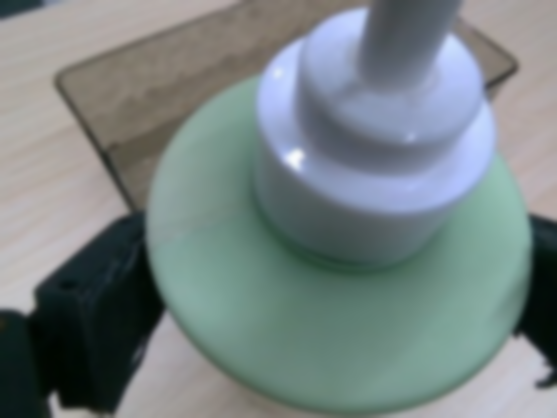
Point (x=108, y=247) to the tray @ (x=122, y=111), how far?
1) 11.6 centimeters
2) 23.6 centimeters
2)
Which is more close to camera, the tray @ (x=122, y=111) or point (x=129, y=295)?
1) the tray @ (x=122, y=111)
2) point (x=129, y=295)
2)
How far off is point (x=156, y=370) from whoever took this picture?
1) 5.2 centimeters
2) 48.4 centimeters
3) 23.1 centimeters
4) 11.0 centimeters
3)
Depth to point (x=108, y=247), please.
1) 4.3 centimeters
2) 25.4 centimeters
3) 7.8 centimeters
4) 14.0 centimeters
3)
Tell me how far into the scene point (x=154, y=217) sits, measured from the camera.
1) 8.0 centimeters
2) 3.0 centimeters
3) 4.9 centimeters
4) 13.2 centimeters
1)
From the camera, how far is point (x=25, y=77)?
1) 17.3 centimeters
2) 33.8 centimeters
2)
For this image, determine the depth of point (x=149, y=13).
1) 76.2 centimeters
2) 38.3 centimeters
2)
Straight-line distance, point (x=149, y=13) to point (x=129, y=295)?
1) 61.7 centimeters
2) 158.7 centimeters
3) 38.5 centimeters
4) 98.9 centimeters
3)
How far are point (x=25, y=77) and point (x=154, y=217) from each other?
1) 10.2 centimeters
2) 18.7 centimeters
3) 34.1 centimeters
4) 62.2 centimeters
3)
